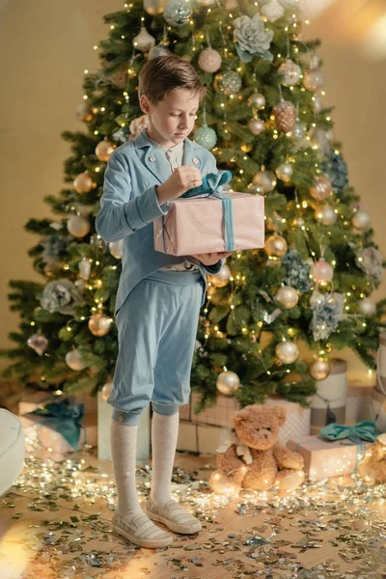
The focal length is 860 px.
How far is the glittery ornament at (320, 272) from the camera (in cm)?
343.6
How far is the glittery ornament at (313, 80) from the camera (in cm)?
354.3
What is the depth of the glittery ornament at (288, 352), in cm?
335.5
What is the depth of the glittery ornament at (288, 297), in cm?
336.1
